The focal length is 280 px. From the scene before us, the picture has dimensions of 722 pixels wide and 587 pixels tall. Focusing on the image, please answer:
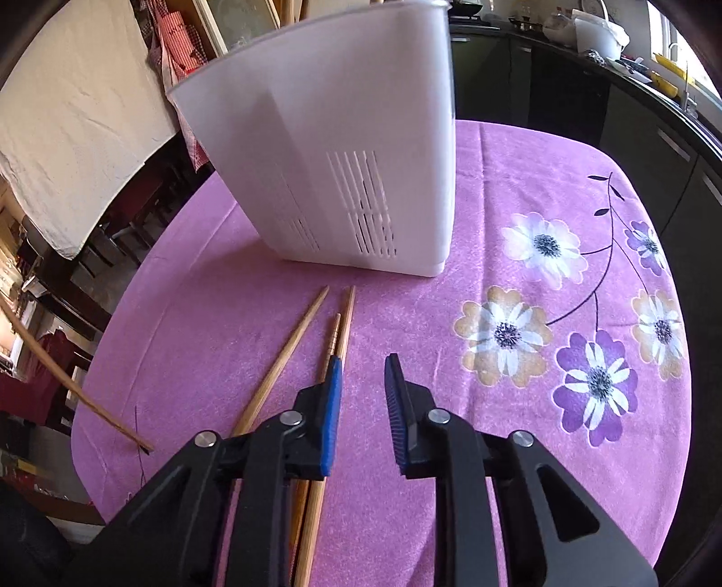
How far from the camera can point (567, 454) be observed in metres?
0.100

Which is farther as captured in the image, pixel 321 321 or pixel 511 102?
pixel 511 102

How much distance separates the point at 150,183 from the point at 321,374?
6.040ft

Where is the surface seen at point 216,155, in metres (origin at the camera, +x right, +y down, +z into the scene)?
(-0.081, -0.082, 0.129)

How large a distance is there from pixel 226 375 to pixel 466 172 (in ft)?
0.880

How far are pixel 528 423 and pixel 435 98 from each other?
0.158 metres

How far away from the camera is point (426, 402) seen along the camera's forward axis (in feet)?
0.295

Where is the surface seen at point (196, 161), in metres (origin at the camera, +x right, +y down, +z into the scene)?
(-0.711, -0.595, 0.956)

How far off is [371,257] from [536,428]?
0.144 meters

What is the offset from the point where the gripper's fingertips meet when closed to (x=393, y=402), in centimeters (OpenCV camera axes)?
(1.1, 0.1, -3.5)

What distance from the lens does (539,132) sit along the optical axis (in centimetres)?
25.8

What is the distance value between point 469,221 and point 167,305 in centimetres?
28.8

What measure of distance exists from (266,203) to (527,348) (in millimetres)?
181

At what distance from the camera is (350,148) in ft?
0.352

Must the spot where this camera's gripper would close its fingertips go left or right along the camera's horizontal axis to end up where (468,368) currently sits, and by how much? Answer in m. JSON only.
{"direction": "right", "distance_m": 0.060}

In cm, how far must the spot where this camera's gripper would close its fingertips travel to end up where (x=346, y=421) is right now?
3.5

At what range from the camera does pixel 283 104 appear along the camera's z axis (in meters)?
0.093

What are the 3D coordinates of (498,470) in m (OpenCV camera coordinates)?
(0.041, 0.051, 0.063)

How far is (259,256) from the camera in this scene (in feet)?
0.756

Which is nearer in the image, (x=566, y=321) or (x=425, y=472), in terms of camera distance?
(x=425, y=472)

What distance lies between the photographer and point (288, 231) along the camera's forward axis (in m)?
0.180

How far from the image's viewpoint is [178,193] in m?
1.526

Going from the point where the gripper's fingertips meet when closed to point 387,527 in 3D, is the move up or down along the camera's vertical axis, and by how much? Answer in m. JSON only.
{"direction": "down", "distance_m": 0.081}

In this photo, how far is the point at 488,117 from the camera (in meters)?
1.314

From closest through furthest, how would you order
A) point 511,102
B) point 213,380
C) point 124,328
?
point 213,380, point 124,328, point 511,102

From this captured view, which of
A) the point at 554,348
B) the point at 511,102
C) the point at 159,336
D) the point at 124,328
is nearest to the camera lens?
the point at 554,348

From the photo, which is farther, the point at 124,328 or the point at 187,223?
the point at 187,223
